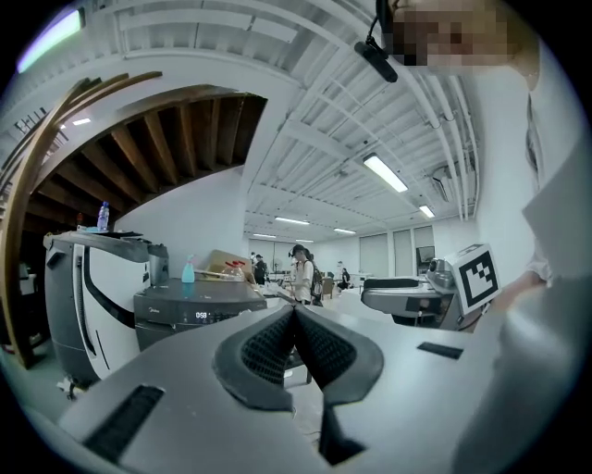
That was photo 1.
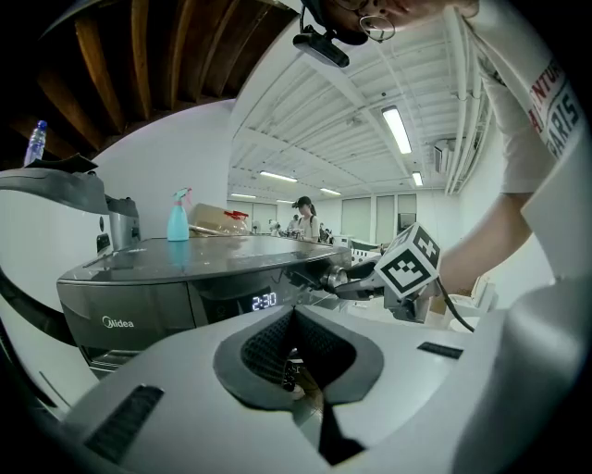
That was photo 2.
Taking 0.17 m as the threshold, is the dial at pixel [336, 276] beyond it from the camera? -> Yes
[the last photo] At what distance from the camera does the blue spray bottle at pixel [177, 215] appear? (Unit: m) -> 0.42
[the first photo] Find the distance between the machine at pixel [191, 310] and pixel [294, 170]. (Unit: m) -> 2.50
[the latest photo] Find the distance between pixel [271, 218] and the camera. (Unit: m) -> 5.80
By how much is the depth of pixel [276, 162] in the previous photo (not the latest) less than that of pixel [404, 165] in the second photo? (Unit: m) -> 0.39
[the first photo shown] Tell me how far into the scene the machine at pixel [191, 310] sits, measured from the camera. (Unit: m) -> 0.44
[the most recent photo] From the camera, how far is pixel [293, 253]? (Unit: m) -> 0.31
